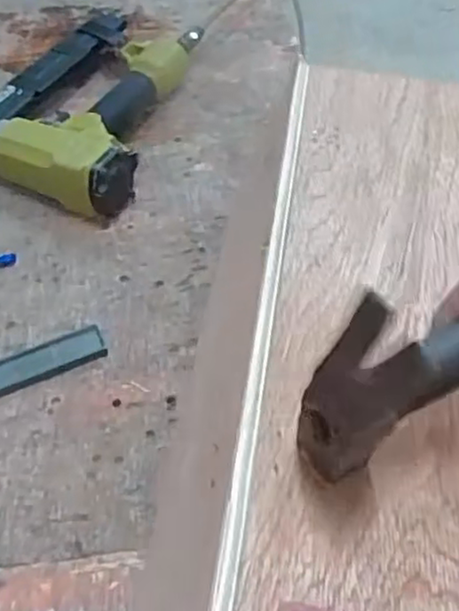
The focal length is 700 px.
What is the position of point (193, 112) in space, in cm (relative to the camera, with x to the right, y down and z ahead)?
(-4.4, -23.2, 80.6)

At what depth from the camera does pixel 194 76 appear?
2.765 feet

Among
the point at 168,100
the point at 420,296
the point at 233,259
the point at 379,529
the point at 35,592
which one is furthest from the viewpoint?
the point at 168,100

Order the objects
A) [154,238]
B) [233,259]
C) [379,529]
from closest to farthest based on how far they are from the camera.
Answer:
[379,529], [233,259], [154,238]

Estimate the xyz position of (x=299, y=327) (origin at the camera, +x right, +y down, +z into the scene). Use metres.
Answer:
(0.040, 0.011, 0.404)

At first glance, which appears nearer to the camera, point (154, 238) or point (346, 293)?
point (346, 293)

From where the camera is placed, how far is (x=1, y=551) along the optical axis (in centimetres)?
51.1

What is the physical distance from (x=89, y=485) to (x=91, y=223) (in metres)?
0.27

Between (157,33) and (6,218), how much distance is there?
1.172 ft

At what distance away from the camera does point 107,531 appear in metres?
0.52

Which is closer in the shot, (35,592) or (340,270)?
(340,270)

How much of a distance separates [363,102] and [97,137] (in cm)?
27.5

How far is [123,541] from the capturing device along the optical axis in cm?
51.5

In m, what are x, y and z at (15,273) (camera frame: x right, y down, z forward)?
(-0.205, -0.032, 0.660)

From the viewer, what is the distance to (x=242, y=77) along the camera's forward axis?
2.741 feet

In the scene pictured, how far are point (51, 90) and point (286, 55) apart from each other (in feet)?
0.98

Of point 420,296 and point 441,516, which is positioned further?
point 420,296

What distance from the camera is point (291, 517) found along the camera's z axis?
1.113 ft

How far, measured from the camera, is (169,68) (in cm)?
77.9

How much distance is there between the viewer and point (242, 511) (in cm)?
33.9

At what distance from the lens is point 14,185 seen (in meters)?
0.71

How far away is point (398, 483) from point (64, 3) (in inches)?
33.91

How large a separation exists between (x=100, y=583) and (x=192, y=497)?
85 mm
